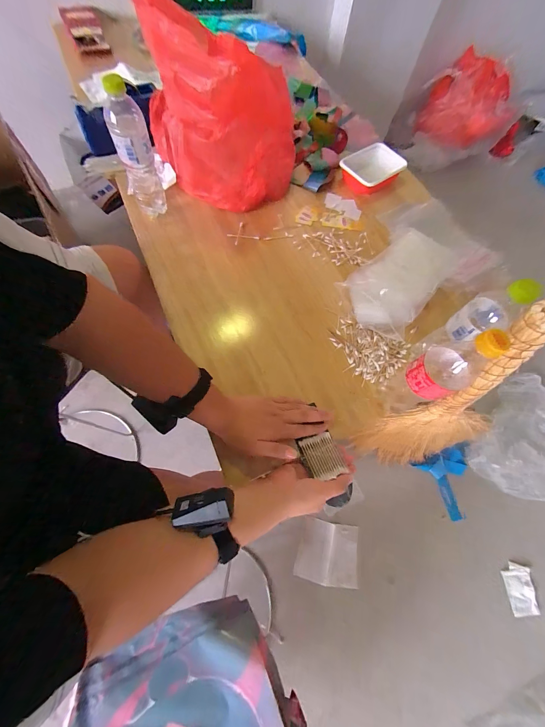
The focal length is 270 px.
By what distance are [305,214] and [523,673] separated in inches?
53.67

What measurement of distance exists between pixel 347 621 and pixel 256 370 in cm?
77.6

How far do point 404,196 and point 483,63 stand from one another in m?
1.584

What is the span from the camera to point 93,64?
84.7 cm

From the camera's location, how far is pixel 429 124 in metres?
1.569

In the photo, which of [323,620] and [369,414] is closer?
[369,414]

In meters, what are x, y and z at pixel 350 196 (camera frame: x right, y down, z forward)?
(0.204, -0.439, 0.719)

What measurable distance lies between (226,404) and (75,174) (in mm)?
742

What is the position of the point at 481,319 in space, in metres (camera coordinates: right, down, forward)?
(0.296, -0.063, 0.387)

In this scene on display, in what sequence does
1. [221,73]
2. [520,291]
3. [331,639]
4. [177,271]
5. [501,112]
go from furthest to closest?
1. [501,112]
2. [331,639]
3. [177,271]
4. [221,73]
5. [520,291]

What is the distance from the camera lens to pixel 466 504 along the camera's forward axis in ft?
3.050

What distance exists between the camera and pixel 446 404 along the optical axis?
22.67 inches

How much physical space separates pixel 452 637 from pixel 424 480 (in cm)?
40.0

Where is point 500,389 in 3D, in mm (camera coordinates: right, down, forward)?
(905, 104, 1086)

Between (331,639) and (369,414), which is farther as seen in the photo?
(331,639)

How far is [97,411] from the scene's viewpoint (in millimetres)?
921

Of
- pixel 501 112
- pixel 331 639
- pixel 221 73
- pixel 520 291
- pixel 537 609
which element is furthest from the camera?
pixel 501 112

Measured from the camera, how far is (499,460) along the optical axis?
37.25 inches

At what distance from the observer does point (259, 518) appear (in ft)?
1.204

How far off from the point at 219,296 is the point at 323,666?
3.173ft

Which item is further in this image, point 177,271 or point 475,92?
point 475,92

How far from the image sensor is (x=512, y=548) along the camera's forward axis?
87.9 centimetres

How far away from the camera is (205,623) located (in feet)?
1.428
